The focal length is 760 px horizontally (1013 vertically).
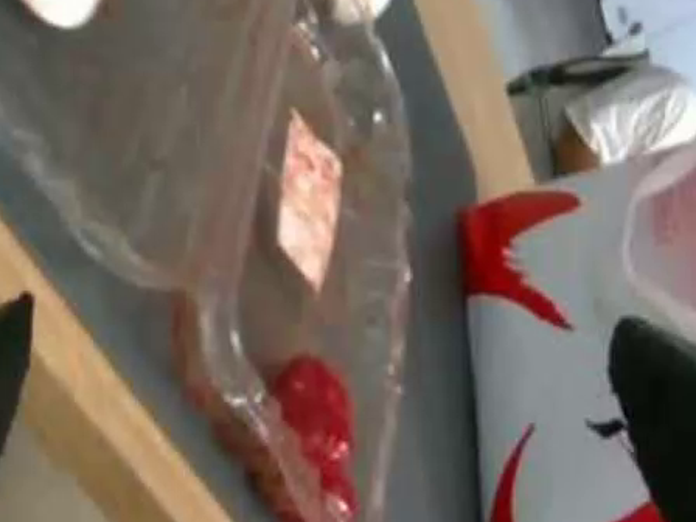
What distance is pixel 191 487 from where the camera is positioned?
8.43 inches

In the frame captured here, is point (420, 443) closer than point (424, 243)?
Yes

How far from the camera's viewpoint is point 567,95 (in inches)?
86.84

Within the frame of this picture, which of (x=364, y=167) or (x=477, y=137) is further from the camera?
(x=477, y=137)

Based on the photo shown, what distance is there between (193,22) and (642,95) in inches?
80.56

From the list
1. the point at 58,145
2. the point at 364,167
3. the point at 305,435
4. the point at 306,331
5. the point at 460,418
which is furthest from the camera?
the point at 460,418

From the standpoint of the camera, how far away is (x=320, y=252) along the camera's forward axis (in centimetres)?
28.9

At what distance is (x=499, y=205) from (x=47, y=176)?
15.80 inches

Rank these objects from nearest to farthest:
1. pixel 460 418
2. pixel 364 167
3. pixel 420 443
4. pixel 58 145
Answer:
pixel 58 145 < pixel 364 167 < pixel 420 443 < pixel 460 418

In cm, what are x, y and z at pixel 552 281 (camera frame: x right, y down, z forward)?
(12.0, 1.0, 46.7)

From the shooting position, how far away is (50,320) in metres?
0.177

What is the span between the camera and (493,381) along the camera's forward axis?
1.553 feet

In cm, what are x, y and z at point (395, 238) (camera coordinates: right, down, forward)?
(1.8, -0.6, 30.8)

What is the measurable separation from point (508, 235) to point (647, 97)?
1.758 m

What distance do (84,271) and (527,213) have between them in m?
0.376

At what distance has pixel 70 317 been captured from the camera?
0.602ft

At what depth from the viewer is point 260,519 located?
9.55 inches

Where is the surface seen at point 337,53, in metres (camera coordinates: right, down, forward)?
(-0.006, -0.071, 0.358)

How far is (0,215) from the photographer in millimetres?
170

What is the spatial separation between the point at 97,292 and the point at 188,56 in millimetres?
86

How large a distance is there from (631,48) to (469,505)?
3.041 metres

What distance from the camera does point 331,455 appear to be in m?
0.233

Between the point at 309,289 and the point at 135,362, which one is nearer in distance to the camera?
the point at 135,362
